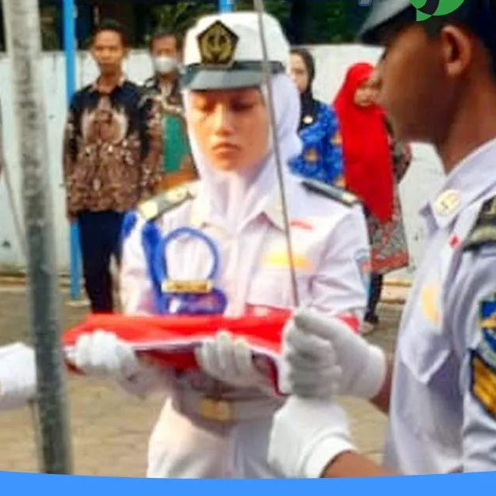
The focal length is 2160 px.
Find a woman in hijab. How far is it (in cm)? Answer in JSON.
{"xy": [229, 257], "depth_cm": 369.9}
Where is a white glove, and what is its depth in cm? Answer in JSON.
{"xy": [3, 371], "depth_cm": 335.8}
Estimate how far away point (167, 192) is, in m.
3.751
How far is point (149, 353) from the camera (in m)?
3.592
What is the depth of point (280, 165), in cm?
356.5
